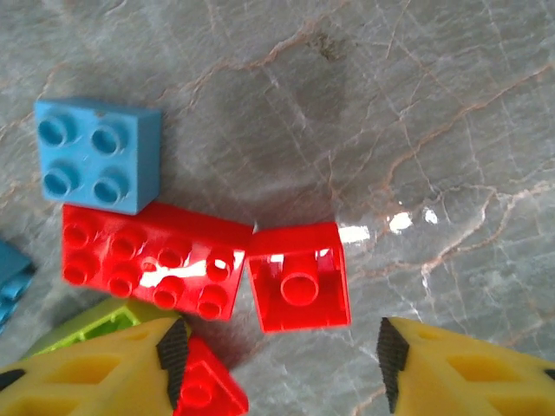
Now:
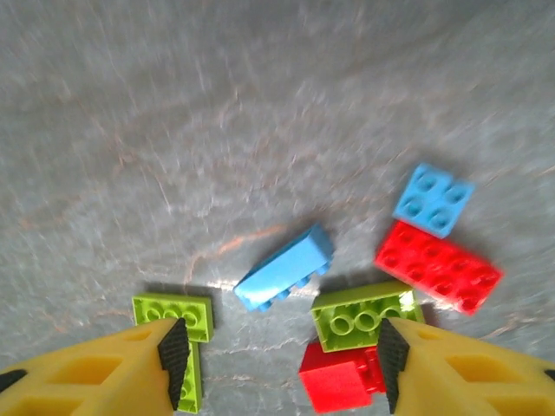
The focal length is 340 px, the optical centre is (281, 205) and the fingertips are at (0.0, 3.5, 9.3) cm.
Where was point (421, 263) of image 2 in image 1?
[123, 263]
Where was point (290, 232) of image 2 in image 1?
out of view
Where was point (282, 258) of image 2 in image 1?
out of view
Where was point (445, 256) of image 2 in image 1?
[154, 243]
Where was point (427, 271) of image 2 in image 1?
[136, 273]
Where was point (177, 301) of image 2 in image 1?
out of view
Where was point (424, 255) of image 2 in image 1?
[116, 250]
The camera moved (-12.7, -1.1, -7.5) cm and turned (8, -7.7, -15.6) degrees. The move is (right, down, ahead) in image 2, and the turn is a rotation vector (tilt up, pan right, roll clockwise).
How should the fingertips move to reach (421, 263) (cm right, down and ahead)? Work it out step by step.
Match in image 1: (123, 263)
Lens distortion: small
With the camera's turn undone = (123, 263) rotated by (-8, 7.7, 15.6) degrees = (157, 270)
Shift in x = 157 - 421 = -264 px
Pixels from centre = 157 - 281 = -124 px
Depth = (focal length × move right - pixels from centre × move ahead) / shift = (340 × (-12.7) - (-124) × (-7.5)) / (-264) = (-4318 - 930) / (-264) = -5248 / (-264) = 19.9 cm
Right of the camera = (x - centre x) × depth / focal length = (421 - 281) × 19.9 / 340 = 8.2 cm
Down from the camera = (y - centre y) × depth / focal length = (263 - 205) × 19.9 / 340 = 3.4 cm
From the fingertips = (right, down, depth) - fingertips = (8.2, 3.4, 19.9) - (0.0, 3.5, 9.3) = (8.2, -0.1, 10.6) cm
Is that point where the fingertips would close? no
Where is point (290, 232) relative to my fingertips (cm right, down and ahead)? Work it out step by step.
Match in image 1: out of view, so can't triangulate
Depth ≈ 23.5 cm
Right of the camera = (x - centre x) × depth / focal length = (290 - 281) × 23.5 / 340 = 0.6 cm
Down from the camera = (y - centre y) × depth / focal length = (232 - 205) × 23.5 / 340 = 1.9 cm
From the fingertips = (right, down, depth) - fingertips = (0.6, 1.9, 23.5) - (0.0, 3.5, 9.3) = (0.6, -1.6, 14.2) cm
Is that point where the fingertips would close? no
